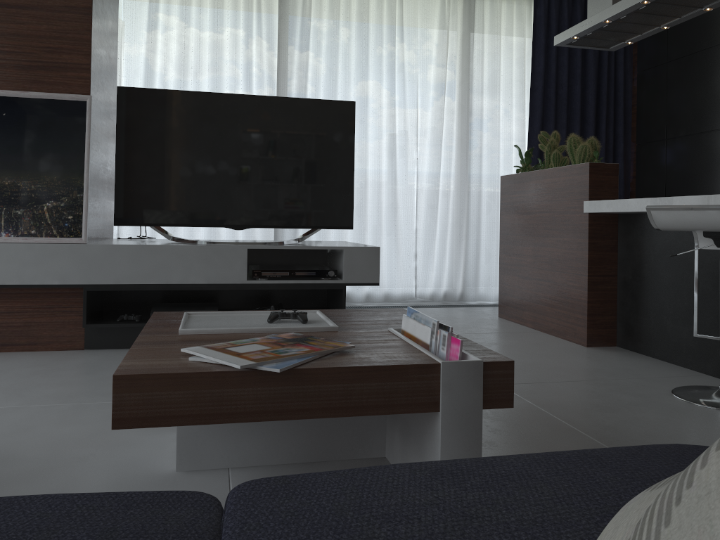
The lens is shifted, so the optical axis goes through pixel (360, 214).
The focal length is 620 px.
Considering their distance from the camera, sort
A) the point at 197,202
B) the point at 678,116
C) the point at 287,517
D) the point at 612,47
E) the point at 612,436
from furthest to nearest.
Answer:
the point at 678,116 → the point at 612,47 → the point at 197,202 → the point at 612,436 → the point at 287,517

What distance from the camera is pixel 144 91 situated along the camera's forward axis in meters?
3.15

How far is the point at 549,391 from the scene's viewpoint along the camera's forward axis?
2.35 m

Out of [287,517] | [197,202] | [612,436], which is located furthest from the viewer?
[197,202]

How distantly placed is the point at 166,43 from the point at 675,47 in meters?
3.83

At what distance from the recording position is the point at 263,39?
4655 millimetres

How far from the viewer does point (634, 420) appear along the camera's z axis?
2017 millimetres

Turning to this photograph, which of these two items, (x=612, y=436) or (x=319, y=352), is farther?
(x=612, y=436)

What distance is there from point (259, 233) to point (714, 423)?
3285mm

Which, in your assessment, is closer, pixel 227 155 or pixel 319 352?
pixel 319 352

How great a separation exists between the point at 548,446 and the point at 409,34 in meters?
3.74

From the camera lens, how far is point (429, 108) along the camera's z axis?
4.95 metres

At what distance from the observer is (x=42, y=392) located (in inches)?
87.2

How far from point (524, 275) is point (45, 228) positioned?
8.88 feet

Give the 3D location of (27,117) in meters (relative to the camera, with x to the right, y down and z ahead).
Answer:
(-1.54, -0.45, 2.88)

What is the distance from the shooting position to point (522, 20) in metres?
5.05

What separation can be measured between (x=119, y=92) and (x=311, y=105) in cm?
98

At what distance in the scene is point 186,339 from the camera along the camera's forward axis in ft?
4.87

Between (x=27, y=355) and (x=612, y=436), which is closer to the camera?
(x=612, y=436)

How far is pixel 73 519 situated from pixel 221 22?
429 centimetres

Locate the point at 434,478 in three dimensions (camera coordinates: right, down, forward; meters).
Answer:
(0.09, 0.33, 0.78)

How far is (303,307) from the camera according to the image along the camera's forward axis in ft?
11.8

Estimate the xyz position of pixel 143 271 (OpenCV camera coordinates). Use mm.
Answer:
(-1026, 271, 2948)
